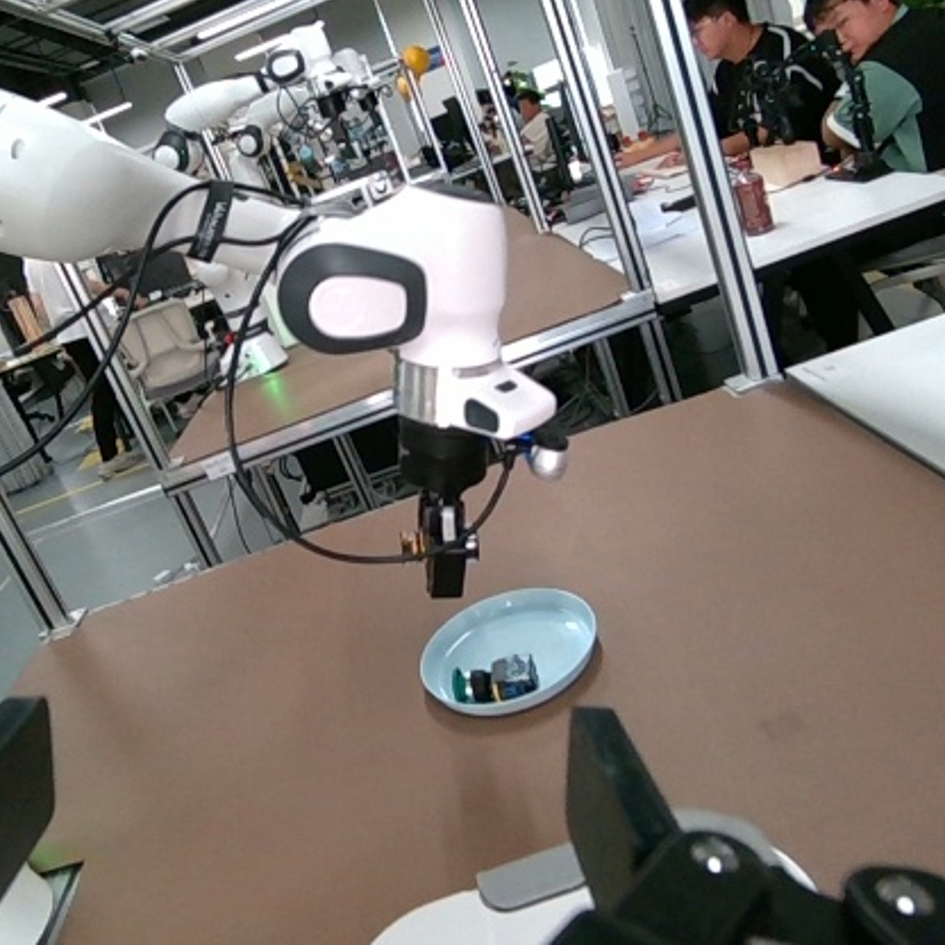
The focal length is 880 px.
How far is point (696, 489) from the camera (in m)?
1.073
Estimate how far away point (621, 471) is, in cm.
119.0
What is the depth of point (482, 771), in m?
0.761
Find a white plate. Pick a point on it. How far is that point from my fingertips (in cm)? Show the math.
Where the fingertips would meet: pixel (317, 723), depth ≈ 16.4 cm
White plate: pixel (548, 625), depth ≈ 91.1 cm
Forward = object depth − fingertip depth = 91.1 − 16.4 = 74.7 cm
Right of the fingertips ≈ 19.0 cm
Down from the fingertips ≈ 17.1 cm
Total distance = √(forward² + right² + down²) = √(74.7² + 19.0² + 17.1²) = 79.0 cm
